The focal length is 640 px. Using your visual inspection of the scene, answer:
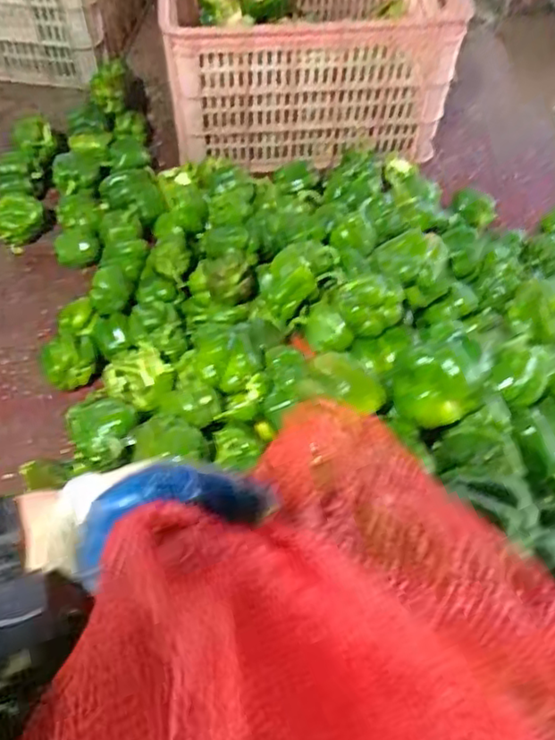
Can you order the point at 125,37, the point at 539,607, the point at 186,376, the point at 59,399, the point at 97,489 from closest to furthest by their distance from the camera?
the point at 97,489, the point at 539,607, the point at 186,376, the point at 59,399, the point at 125,37

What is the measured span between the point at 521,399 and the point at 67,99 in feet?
3.396

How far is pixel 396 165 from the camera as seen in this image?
1206 millimetres

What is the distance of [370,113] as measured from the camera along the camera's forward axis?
1.129m

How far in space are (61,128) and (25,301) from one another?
361 millimetres

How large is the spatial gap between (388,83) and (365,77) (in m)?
0.042

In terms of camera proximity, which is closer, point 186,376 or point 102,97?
point 186,376

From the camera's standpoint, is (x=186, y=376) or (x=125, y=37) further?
(x=125, y=37)

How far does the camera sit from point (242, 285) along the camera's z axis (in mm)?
908

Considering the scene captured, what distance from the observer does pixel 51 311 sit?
106.3 cm

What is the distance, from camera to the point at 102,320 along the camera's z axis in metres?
0.984

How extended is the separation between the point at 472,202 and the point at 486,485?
0.672m

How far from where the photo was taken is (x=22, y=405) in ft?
3.215

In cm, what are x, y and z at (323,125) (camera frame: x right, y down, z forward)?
(8.0, -42.9, 114.1)

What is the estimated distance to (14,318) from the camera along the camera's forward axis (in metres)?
1.086

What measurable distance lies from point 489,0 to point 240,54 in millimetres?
743

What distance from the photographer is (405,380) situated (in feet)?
2.105

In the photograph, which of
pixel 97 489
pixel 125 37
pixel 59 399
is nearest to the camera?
pixel 97 489

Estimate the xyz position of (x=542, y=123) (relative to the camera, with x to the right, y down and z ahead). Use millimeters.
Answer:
(533, -496, 1322)

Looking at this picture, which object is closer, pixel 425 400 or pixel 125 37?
pixel 425 400

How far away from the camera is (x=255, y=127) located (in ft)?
3.744

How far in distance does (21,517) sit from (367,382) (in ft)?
1.350

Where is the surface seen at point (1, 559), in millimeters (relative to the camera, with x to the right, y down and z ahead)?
(-146, 100, 331)
